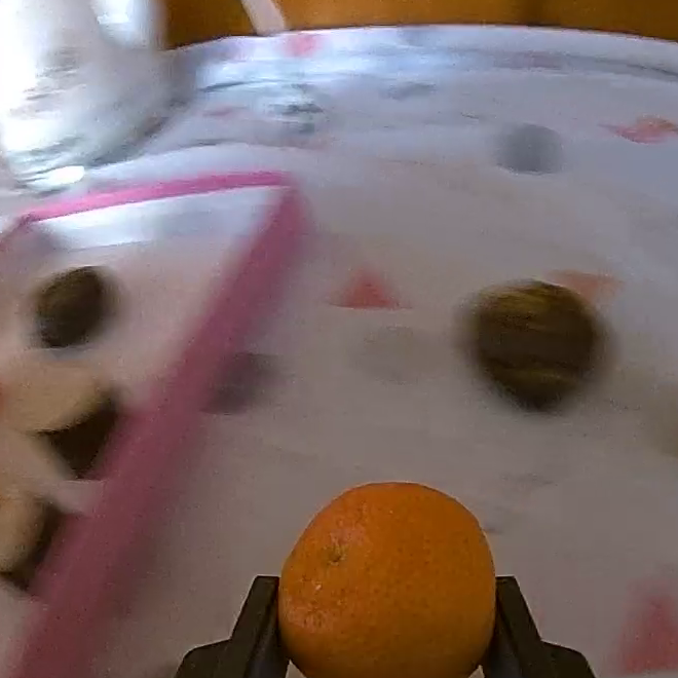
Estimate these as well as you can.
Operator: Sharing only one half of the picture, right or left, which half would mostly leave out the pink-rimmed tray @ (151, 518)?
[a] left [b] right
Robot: b
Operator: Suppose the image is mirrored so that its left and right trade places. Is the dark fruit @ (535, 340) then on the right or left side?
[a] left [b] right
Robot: a
